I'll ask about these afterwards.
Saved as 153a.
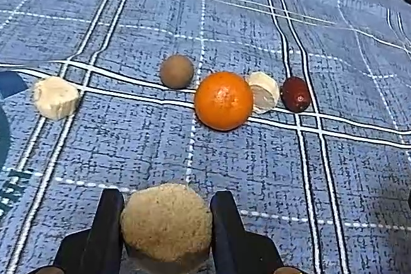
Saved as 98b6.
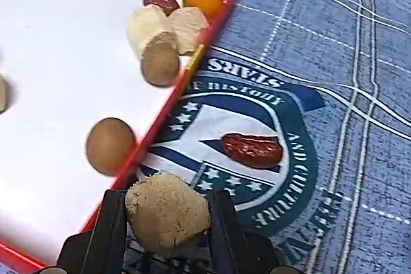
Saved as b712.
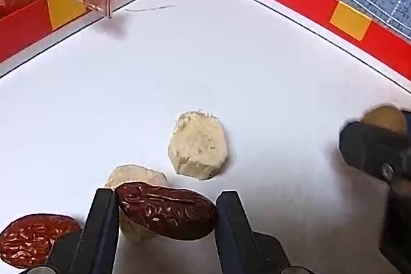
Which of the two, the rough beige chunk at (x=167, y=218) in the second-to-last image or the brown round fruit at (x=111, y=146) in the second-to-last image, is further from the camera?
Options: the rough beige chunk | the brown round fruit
the brown round fruit
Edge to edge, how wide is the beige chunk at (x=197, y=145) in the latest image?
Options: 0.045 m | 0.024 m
0.024 m
